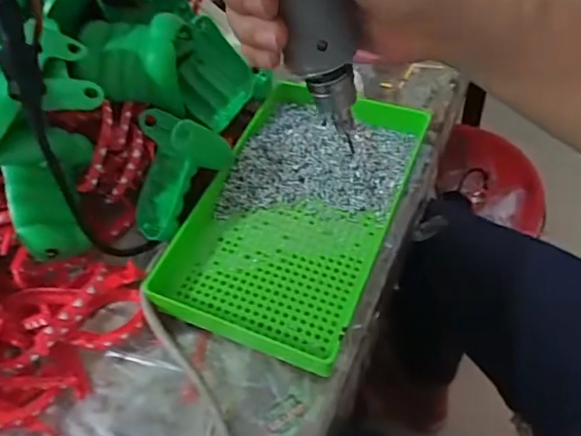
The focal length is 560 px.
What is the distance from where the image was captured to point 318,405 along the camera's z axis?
384 mm

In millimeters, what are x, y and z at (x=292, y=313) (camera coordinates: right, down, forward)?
(2, 71, 415)

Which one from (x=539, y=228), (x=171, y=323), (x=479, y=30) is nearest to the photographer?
(x=479, y=30)

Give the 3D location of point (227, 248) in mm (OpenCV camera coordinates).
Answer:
(-51, 25, 457)

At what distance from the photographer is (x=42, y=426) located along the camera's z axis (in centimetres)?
38.2

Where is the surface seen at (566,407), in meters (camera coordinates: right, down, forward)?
(0.229, 0.157, 0.464)

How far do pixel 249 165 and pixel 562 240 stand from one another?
0.702m

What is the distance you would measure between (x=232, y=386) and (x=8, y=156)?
0.230 metres

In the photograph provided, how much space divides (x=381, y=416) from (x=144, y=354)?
0.747m

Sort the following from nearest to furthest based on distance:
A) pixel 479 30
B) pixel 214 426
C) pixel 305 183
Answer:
pixel 479 30, pixel 214 426, pixel 305 183

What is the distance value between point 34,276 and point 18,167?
88 millimetres

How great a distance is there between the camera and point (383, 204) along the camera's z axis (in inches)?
18.19

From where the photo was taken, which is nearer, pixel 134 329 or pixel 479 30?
pixel 479 30

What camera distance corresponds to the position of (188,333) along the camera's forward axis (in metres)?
0.423

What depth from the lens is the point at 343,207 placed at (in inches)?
18.39

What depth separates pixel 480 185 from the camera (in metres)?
1.112

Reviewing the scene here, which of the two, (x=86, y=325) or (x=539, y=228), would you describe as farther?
(x=539, y=228)

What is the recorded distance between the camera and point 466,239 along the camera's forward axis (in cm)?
59.9

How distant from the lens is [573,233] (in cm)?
96.1

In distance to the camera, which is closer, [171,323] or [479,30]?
[479,30]

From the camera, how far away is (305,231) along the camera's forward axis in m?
0.460

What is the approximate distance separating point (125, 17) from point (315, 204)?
0.920 ft

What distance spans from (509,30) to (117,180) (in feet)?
1.152
